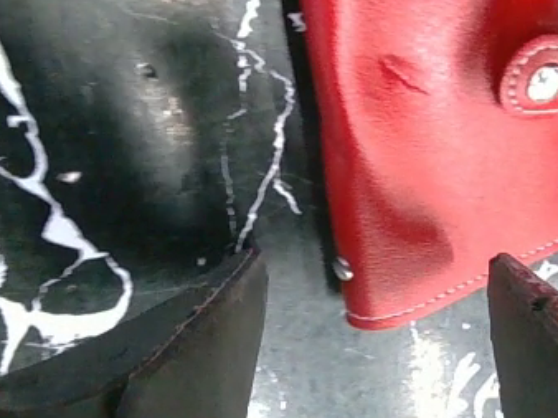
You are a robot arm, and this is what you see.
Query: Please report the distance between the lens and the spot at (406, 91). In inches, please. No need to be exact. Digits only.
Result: 5
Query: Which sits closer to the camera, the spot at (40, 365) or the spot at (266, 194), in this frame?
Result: spot at (40, 365)
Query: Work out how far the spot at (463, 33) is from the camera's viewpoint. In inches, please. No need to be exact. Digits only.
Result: 5
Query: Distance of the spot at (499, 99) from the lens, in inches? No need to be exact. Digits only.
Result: 5
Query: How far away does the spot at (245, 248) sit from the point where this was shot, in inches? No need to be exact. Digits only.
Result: 6
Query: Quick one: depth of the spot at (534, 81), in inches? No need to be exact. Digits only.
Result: 5
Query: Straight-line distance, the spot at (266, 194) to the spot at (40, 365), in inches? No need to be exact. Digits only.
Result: 3
